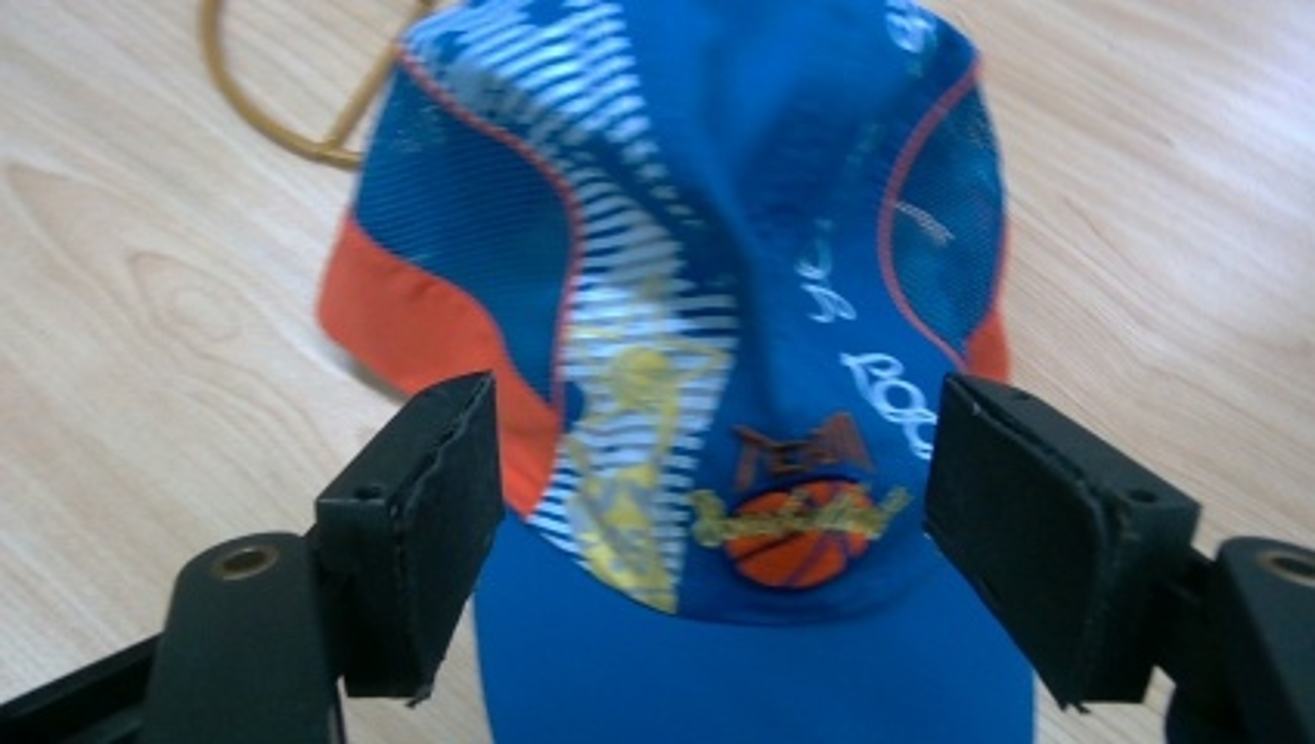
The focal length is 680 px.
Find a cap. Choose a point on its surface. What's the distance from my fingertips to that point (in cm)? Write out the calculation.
Where the fingertips would meet: at (709, 423), depth ~ 11.2 cm
Cap: at (699, 311), depth ~ 14.0 cm
Forward = object depth - fingertip depth = 14.0 - 11.2 = 2.8 cm
Right of the fingertips ~ 0.0 cm
Down from the fingertips ~ -2.1 cm
Straight-line distance = sqrt(forward**2 + right**2 + down**2) = sqrt(2.8**2 + 0.0**2 + (-2.1)**2) = 3.5 cm
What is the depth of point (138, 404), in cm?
19.4
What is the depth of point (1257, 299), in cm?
24.4
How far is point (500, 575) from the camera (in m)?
0.17
